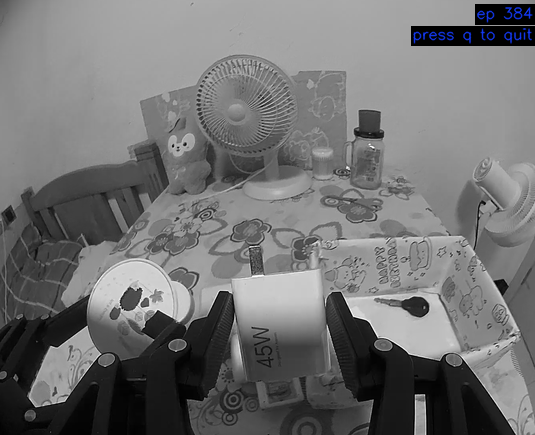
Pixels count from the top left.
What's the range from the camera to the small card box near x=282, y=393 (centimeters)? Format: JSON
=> {"value_cm": 19.1}
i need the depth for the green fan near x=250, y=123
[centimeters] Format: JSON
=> {"value_cm": 43.5}
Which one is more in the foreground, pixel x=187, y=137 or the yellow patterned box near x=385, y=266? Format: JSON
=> {"value": "yellow patterned box near x=385, y=266"}
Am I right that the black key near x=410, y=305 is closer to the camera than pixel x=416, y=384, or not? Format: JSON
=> {"value": false}
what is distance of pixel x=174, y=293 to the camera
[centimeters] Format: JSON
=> {"value_cm": 13.7}
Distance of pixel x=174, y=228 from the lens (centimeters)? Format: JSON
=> {"value_cm": 51.3}
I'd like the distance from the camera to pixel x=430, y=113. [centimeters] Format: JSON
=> {"value_cm": 55.6}
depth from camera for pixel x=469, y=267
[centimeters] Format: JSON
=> {"value_cm": 20.5}
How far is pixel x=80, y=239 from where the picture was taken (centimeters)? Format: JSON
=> {"value_cm": 85.2}
